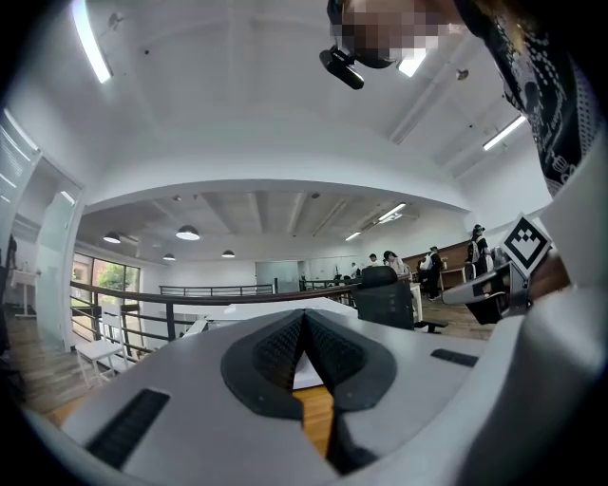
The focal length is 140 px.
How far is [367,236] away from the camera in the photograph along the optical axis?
18.529 ft

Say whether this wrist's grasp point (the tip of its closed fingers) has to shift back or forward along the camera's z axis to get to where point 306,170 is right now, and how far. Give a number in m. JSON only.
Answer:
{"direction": "forward", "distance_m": 1.425}

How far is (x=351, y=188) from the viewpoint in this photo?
5.567 feet

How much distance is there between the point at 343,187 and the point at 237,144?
1.396m

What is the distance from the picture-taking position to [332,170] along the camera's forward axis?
163.1 centimetres

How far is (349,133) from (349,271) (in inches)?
171.23

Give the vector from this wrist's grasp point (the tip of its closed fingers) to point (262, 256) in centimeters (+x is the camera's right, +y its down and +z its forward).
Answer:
(-150.2, 55.3, 499.6)

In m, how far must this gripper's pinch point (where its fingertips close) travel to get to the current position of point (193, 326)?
0.349

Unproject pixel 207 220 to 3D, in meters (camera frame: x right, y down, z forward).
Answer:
(-3.164, -0.646, 4.201)

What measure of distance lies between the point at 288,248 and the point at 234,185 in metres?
4.151

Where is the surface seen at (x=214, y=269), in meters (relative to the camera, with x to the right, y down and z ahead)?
(-3.140, 1.019, 4.524)

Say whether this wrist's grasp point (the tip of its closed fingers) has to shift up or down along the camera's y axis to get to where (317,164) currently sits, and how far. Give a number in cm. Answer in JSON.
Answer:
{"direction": "up", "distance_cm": 96.5}

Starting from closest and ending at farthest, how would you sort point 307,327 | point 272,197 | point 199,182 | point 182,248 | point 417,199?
point 307,327 < point 199,182 < point 417,199 < point 272,197 < point 182,248

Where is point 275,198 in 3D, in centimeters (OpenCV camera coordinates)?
(-79.7, -119.9, 401.5)

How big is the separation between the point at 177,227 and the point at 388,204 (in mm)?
7211

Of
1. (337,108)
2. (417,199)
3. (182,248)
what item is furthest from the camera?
(182,248)

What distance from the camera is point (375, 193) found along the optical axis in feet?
6.009

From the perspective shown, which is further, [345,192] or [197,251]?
[197,251]

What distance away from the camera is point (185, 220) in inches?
154.49

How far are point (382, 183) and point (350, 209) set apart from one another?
8.715 feet

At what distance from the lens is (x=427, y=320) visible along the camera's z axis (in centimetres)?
184.4

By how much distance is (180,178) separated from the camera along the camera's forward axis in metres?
1.181

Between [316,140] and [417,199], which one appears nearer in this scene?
[316,140]

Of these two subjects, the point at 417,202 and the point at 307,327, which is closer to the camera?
the point at 307,327

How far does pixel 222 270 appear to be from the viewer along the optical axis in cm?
459.4

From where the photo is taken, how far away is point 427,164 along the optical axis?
7.942ft

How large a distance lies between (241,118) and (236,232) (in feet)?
13.240
